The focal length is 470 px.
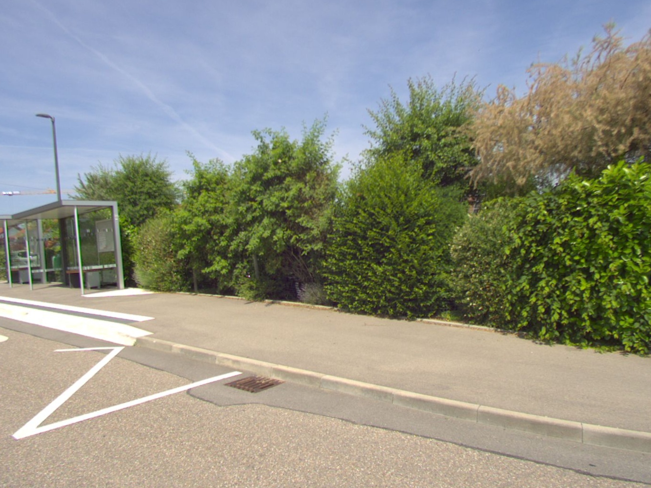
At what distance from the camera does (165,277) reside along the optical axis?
12629mm

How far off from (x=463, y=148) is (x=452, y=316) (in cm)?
345

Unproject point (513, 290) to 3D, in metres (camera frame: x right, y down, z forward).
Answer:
(2.64, 0.64, 6.74)

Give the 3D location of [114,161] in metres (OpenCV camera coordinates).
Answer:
(-7.34, -2.78, 16.27)

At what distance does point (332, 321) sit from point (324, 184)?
2766mm

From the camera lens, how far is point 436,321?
25.2 feet

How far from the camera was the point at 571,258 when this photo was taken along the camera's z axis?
6.35m

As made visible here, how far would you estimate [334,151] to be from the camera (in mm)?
10051

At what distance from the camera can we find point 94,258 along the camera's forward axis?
15137 mm

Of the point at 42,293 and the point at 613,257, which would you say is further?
the point at 42,293

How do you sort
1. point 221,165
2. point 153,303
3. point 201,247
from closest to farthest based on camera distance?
point 153,303 → point 201,247 → point 221,165

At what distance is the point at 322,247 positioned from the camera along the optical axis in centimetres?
885

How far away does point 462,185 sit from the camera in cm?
976

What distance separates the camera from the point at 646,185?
595cm

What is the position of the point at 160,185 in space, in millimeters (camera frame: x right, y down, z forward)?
(-5749, -1979, 16324)

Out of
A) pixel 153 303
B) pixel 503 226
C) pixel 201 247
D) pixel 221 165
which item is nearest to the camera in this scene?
pixel 503 226

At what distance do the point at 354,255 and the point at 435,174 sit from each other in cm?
206

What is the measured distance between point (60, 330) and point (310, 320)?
4816mm

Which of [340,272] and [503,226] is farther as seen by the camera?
[340,272]

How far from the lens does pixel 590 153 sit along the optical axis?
645 centimetres

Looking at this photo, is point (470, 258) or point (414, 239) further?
point (414, 239)

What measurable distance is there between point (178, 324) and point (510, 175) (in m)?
5.97

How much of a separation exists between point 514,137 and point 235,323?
5.58 m
